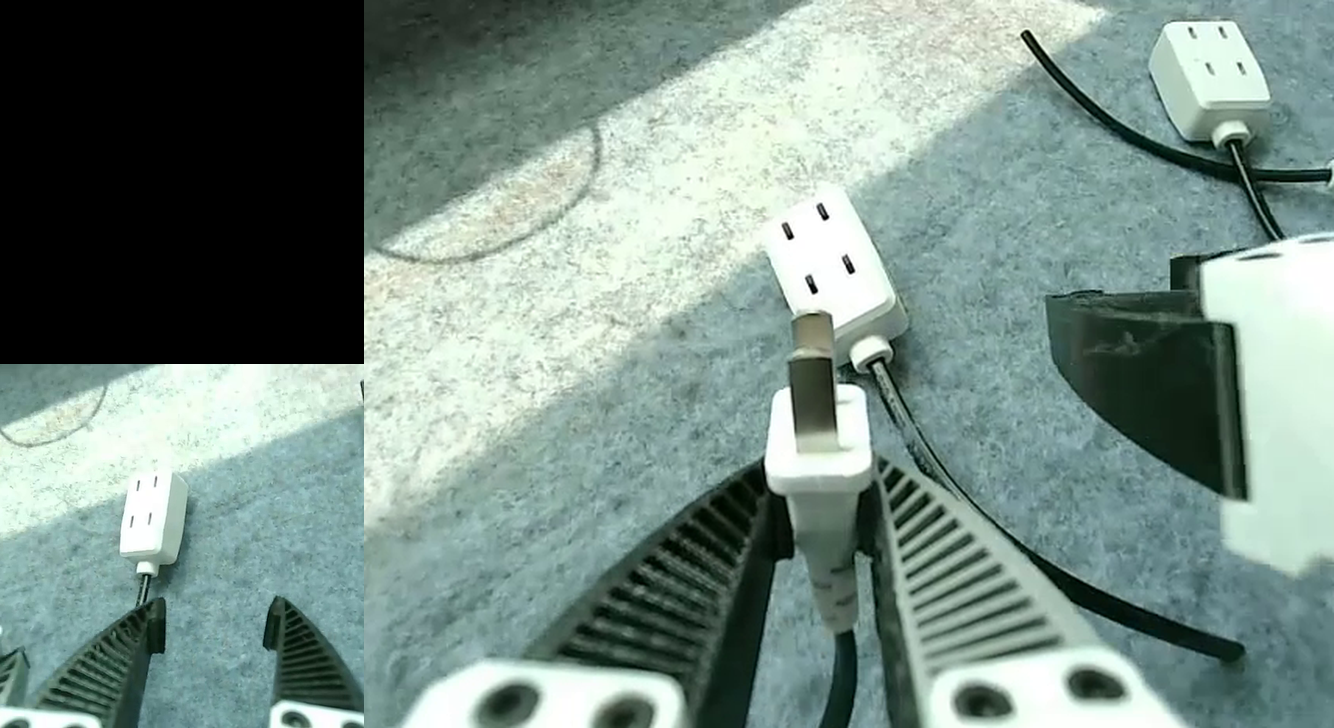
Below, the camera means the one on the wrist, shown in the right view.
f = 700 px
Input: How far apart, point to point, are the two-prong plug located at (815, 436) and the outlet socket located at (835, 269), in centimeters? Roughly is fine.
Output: 10cm
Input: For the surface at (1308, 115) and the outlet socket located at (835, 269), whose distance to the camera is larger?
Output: the surface at (1308, 115)
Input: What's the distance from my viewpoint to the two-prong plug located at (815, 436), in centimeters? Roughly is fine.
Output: 10cm
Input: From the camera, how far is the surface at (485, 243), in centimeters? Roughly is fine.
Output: 24cm
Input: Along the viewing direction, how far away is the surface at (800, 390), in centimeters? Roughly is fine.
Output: 10cm
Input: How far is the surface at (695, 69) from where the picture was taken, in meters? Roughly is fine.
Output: 0.29m
